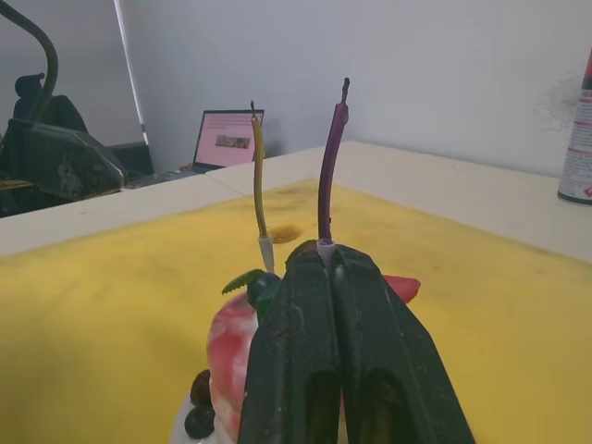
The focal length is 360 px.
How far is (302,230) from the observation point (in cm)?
38.5

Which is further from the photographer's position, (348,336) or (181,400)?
(181,400)

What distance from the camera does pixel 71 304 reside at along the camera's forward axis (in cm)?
28.3

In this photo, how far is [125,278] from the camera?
0.316m

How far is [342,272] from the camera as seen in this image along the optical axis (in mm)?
79

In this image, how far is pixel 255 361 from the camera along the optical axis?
0.063 metres

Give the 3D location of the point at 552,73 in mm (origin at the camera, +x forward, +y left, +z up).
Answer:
(525, -375, 215)

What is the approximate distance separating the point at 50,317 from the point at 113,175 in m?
0.196

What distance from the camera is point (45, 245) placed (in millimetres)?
402

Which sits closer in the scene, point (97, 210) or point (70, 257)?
point (70, 257)

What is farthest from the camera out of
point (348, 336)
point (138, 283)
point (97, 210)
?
point (97, 210)

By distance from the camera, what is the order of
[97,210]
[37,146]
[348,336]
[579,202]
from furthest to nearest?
[97,210]
[579,202]
[37,146]
[348,336]

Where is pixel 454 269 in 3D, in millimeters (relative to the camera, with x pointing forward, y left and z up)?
(294, -129, -40)

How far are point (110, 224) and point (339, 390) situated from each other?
47.5cm

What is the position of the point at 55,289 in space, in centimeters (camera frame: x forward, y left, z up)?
(30.8, 20.7, -5.9)

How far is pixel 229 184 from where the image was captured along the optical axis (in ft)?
2.020

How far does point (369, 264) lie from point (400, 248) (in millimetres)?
263

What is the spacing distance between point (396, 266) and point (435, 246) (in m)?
0.056

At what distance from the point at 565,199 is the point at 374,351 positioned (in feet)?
1.669

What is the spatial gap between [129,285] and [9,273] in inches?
5.52

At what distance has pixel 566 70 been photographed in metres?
0.510

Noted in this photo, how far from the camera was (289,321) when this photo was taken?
0.066 m

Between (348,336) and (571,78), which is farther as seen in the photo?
(571,78)
